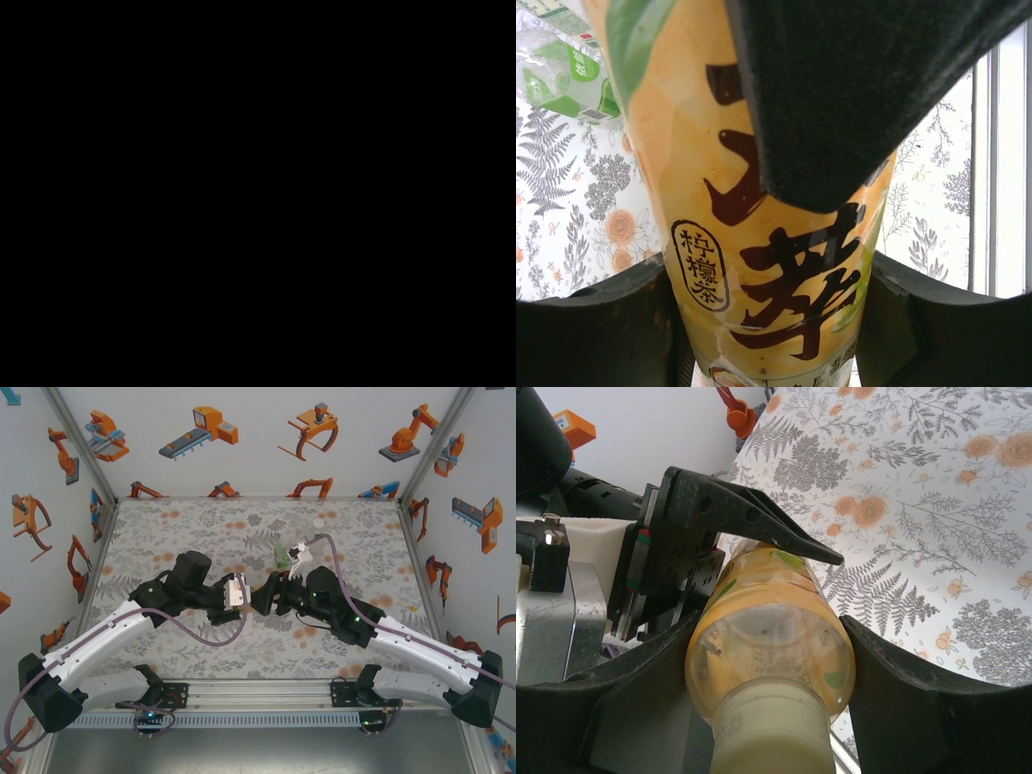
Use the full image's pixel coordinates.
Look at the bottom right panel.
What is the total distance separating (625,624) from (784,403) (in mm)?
602

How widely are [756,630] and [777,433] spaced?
590 mm

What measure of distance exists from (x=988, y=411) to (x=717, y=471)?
21.40 inches

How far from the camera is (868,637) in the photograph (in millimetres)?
111

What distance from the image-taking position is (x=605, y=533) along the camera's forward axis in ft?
0.425

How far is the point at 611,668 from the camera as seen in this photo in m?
0.082

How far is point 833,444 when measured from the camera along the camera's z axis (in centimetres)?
51.2

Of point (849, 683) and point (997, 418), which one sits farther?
point (997, 418)

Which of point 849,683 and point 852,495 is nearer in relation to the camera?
point 849,683

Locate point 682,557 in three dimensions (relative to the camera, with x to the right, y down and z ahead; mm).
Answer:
(-51, -12, 174)

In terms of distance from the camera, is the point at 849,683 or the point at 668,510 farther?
the point at 668,510

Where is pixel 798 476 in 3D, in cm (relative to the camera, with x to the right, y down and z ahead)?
(3.9, -17.7, 54.3)

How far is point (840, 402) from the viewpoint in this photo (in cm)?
52.7

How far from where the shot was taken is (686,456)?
685mm

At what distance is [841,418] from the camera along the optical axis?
0.515m

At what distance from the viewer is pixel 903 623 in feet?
1.196

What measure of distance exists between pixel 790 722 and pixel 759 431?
2.187ft
